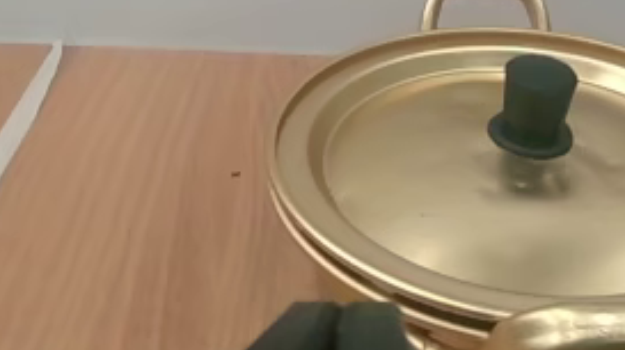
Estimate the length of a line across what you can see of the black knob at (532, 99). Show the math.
Physical size ≈ 3.2 cm
Endpoints: (528, 156), (536, 55)
Size in the image = √((536 - 528)² + (156 - 55)²) = 101 px
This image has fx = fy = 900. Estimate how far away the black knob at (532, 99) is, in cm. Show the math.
Depth = focal length × physical size / size in the image = 900 × 3.2 / 101 = 28.5 cm
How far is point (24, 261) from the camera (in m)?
0.333
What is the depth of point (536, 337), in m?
0.200
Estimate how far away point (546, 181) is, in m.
0.271
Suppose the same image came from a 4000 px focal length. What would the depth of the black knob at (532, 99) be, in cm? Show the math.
Depth = focal length × physical size / size in the image = 4000 × 3.2 / 101 = 126.7 cm
